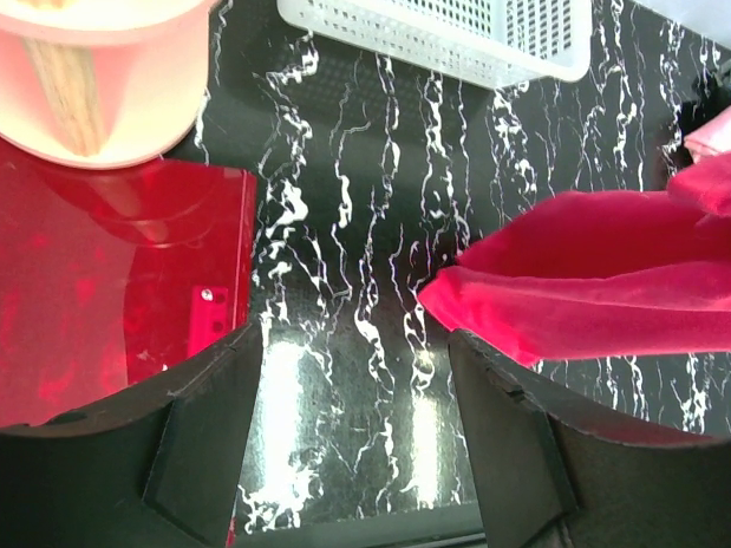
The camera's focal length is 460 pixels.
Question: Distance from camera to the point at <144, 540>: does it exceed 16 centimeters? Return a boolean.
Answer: false

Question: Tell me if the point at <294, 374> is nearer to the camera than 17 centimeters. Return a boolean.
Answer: false

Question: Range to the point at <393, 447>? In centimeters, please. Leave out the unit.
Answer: 44.7

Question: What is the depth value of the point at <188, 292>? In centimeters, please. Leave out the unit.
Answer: 37.6

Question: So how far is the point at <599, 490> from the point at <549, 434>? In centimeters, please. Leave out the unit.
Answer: 1.6

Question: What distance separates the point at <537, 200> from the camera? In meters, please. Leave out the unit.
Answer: 0.572

